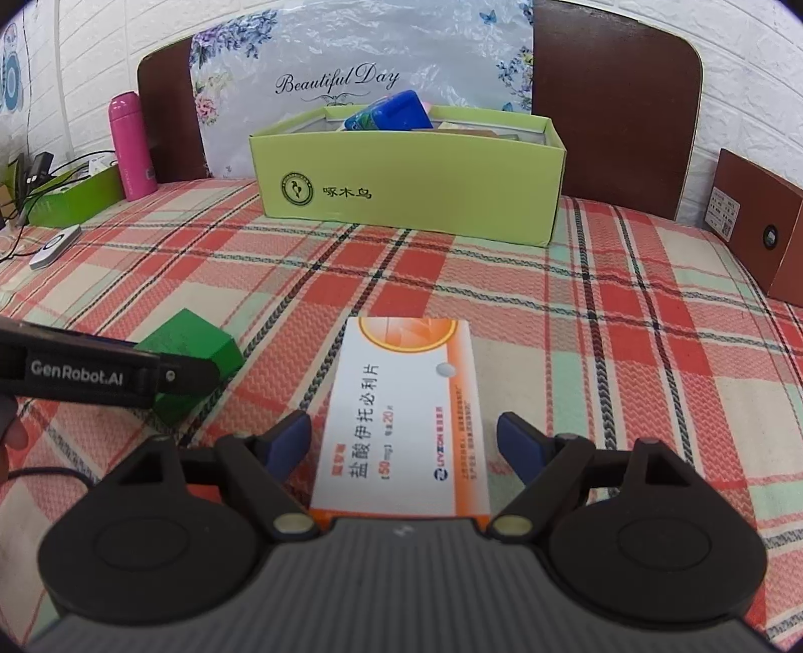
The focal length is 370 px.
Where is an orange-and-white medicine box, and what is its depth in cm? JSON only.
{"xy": [402, 450], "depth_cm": 12.5}
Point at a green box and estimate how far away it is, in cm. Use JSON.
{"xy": [461, 184], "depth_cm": 27.9}
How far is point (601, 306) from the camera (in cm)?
23.9
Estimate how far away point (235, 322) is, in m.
0.23
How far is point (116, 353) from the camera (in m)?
0.09
